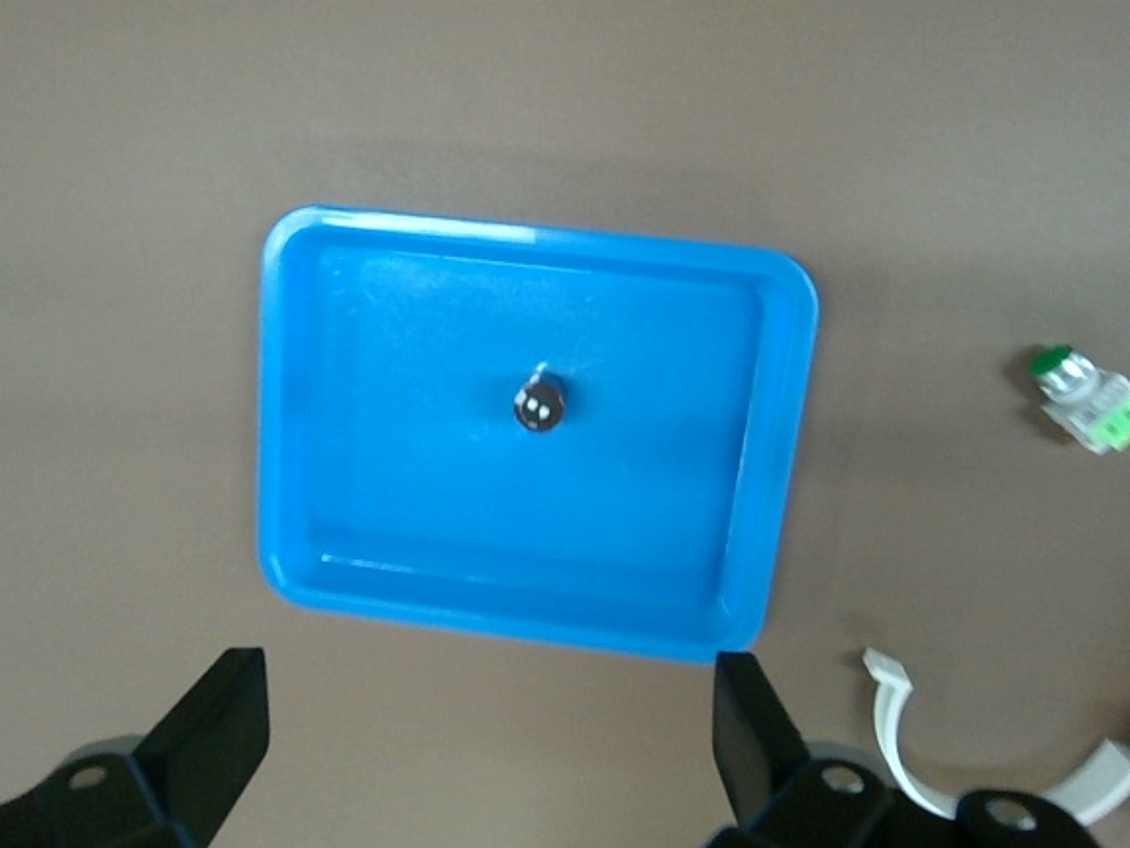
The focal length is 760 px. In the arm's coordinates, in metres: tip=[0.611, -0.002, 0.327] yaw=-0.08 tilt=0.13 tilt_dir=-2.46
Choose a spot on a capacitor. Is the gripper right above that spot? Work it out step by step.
Capacitor: pixel (538, 403)
Going straight down, the gripper lands at: (571, 410)
Offset right in the image ≈ -0.017 m
Offset up in the image ≈ 0.013 m
Image right, in the arm's axes = (cos(yaw), sin(yaw)) = (cos(-0.08), sin(-0.08)) = (0.997, -0.080)
Image up, in the arm's axes = (-sin(yaw), cos(yaw)) = (0.080, 0.997)
Move = offset right · image right + offset up · image up = -0.017 · (0.997, -0.080) + 0.013 · (0.080, 0.997) = (-0.016, 0.014) m
New position = tip + move = (0.611, -0.002) + (-0.016, 0.014) = (0.595, 0.012) m
Length of the move = √((-0.016)² + 0.014²) = 0.021 m
Lined up (within 0.02 m)? 0.021 ≥ 0.02, so no
